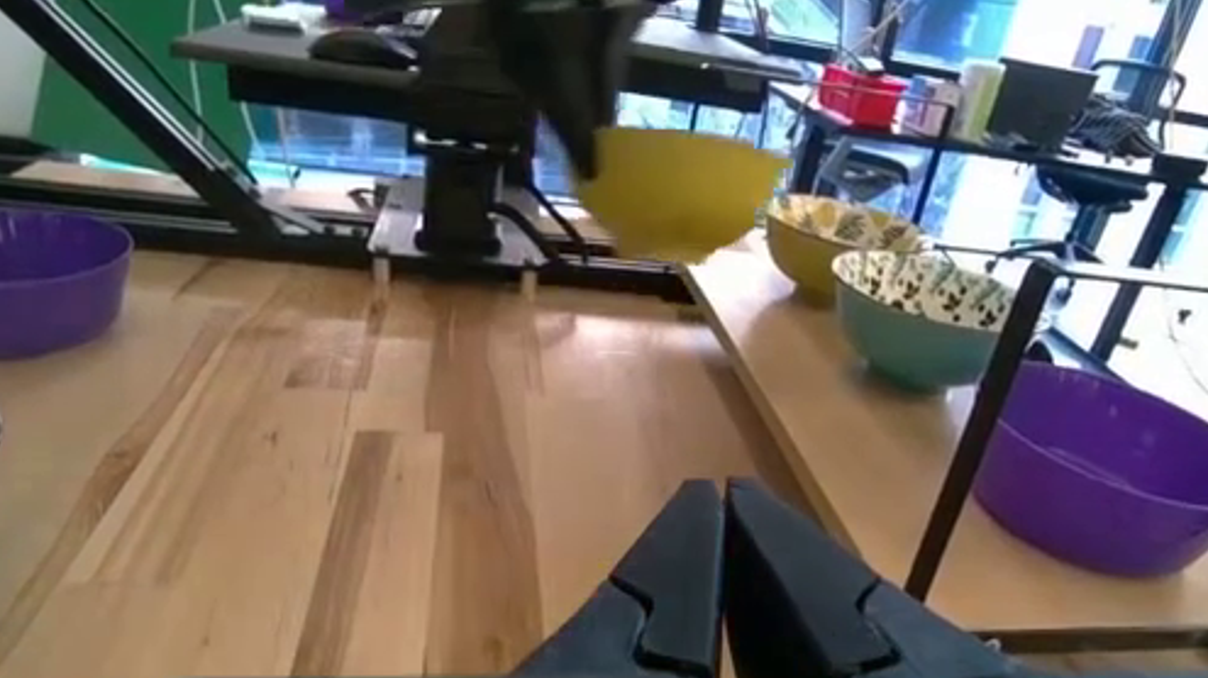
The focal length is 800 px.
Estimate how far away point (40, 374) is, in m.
0.401
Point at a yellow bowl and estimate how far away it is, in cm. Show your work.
Pixel: (682, 186)
Edge pixels: (580, 183), (759, 207)
Span in pixels = sqrt((759 - 580)^2 + (207 - 183)^2) = 181 px
Physical span: about 8.5 cm
Distance from the camera = focal length * physical span / span in pixels = 800 * 8.5 / 181 = 37.6 cm
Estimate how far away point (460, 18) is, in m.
0.526
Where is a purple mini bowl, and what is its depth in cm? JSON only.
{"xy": [1106, 449], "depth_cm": 39.5}
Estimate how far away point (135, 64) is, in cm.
56.5
